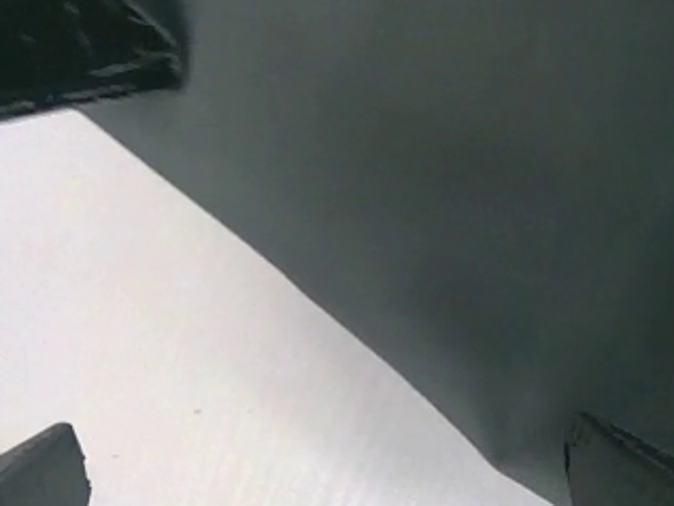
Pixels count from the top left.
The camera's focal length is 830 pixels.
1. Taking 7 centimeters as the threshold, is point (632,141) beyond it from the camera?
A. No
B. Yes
B. Yes
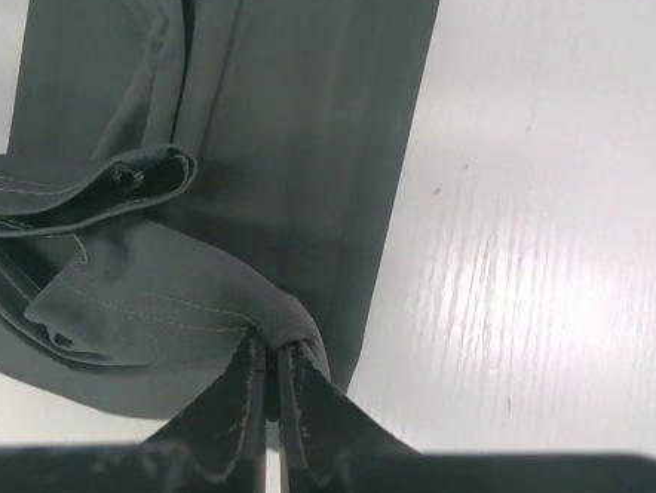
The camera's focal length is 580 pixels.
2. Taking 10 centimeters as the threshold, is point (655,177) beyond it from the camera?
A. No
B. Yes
B. Yes
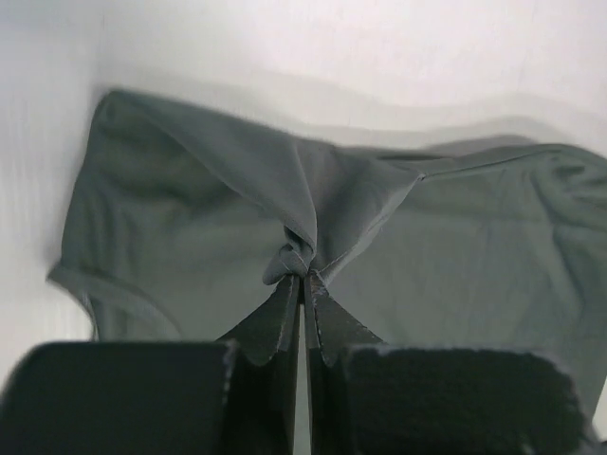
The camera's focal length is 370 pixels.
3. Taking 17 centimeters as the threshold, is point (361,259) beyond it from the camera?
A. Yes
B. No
A. Yes
